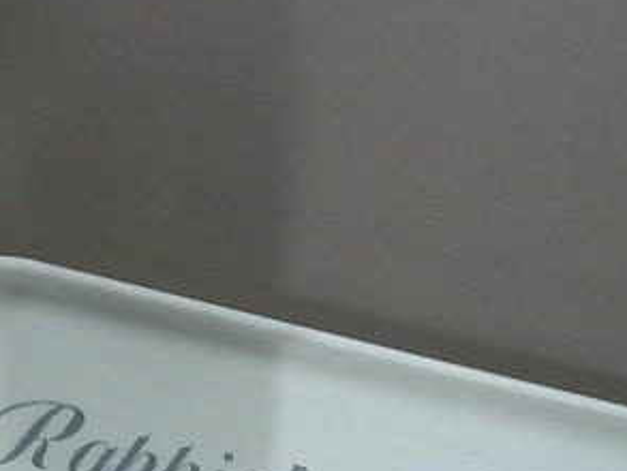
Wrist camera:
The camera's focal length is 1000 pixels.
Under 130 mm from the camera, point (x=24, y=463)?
No

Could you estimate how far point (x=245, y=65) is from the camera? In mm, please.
264

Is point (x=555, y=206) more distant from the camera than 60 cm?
No

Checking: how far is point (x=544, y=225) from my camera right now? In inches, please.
10.7

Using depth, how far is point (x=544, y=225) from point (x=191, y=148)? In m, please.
0.098

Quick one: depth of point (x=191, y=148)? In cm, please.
26.3

